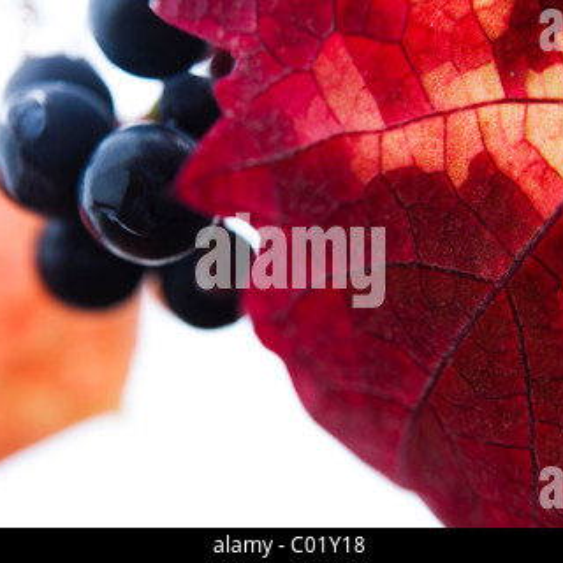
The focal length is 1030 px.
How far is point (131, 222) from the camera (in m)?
0.10
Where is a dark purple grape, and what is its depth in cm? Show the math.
Position in the image: (139, 194)
Endpoints: (131, 127), (150, 264)
Span in the image = sqrt((150 - 131)^2 + (264 - 127)^2) = 138 px
Physical span ≈ 1.4 cm
Depth = focal length * physical span / span in the image = 1030 * 1.4 / 138 = 10.4 cm
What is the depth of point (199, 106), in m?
0.11
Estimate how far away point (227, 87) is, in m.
0.09
